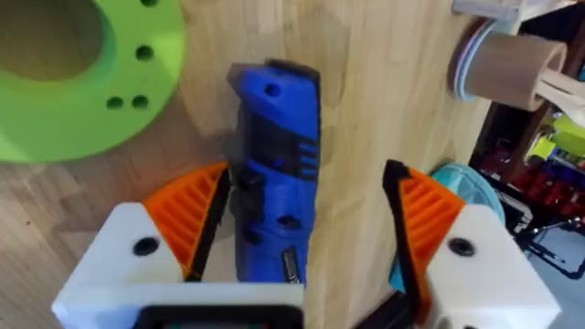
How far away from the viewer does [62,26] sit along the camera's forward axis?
0.381 feet

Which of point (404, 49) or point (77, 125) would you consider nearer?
point (77, 125)

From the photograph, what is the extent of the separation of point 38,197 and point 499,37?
33.7 centimetres

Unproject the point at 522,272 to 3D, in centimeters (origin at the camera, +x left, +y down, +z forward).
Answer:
(-8.5, 4.3, 12.5)

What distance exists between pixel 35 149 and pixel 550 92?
1.172ft

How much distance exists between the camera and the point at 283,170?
0.583 feet

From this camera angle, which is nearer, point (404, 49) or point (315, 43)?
point (315, 43)

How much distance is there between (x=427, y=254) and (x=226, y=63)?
0.421 ft

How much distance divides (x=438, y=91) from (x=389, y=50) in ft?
0.329

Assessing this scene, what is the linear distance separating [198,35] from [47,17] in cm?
5.6

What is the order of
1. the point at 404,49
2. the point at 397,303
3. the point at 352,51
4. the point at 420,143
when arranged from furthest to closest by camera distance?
the point at 397,303, the point at 420,143, the point at 404,49, the point at 352,51

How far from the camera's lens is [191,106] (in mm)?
165

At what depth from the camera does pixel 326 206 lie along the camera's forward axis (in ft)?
0.952

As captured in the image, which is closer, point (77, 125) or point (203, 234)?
point (77, 125)

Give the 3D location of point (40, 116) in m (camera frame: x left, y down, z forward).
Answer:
(0.086, -0.014, 0.112)

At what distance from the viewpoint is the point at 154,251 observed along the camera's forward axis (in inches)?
5.78

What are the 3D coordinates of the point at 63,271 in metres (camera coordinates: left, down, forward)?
(0.116, 0.056, 0.166)

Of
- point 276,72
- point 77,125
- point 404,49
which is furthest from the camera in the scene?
point 404,49

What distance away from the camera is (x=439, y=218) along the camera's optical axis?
0.156 m

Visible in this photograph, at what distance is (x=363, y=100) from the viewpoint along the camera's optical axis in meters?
0.250

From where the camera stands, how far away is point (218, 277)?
24.6 centimetres

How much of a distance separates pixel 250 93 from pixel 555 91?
0.910 feet

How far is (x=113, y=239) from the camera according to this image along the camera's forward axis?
0.150 metres
